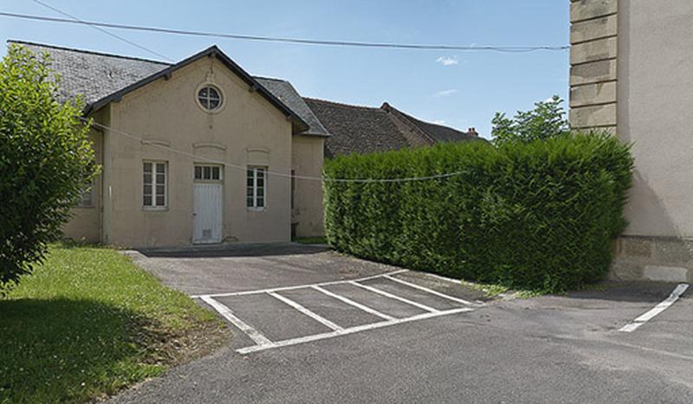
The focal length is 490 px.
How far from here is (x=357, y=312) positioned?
7566mm

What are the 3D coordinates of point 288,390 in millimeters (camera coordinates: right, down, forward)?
(-517, 1694, 4426)

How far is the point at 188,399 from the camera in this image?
423cm

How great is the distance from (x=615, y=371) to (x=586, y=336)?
138 cm

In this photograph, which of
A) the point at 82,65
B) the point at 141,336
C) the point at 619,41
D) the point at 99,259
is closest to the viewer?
the point at 141,336

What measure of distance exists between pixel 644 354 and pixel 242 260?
10024 mm

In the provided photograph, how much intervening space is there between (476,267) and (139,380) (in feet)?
23.7

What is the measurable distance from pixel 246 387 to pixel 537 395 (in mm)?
2568

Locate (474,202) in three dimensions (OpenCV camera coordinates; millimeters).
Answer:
(2622, 0, 10125)

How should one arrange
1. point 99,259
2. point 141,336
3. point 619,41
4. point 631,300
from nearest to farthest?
point 141,336 → point 631,300 → point 619,41 → point 99,259

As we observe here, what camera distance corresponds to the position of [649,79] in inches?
370

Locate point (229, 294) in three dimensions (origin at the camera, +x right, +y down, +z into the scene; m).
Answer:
(-2.04, 1.62, 8.64)

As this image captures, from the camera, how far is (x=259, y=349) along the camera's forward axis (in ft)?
18.4

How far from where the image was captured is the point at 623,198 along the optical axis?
9.55 meters

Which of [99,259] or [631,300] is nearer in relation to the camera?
[631,300]

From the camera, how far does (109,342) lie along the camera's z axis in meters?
5.35

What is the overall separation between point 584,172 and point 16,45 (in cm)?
887

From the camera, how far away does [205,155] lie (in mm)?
16516

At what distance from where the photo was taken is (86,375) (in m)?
4.51

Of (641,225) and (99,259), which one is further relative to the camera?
(99,259)

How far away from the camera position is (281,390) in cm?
443

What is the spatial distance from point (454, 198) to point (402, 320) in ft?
13.4

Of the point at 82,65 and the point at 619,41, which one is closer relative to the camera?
the point at 619,41
